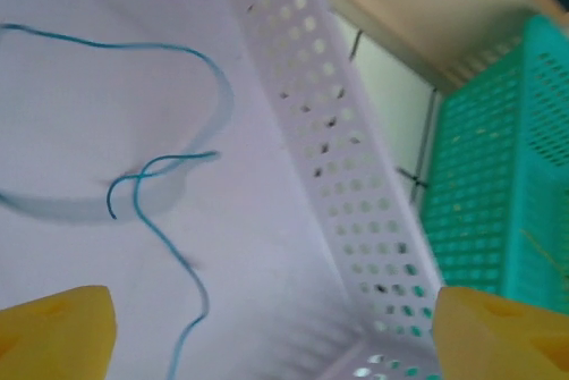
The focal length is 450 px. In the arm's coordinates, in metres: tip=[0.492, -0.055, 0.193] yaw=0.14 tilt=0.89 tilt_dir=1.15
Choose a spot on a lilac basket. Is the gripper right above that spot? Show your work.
Lilac basket: at (293, 62)
Going straight down, the gripper lands at: (89, 280)
Gap right in the picture ≈ 0.105 m
Gap up in the picture ≈ 0.136 m
Picture right, in the arm's axes = (cos(yaw), sin(yaw)) = (cos(0.14), sin(0.14)) = (0.990, 0.140)
Picture up, in the arm's axes = (-sin(yaw), cos(yaw)) = (-0.140, 0.990)
Move = gap right · picture right + gap up · picture up = 0.105 · (0.990, 0.140) + 0.136 · (-0.140, 0.990) = (0.085, 0.149) m
Target = tip + move = (0.492, -0.055) + (0.085, 0.149) = (0.577, 0.094) m
Distance to move = √(0.085² + 0.149²) = 0.172 m
Lined up (within 0.02 m)? 0.172 ≥ 0.02, so no
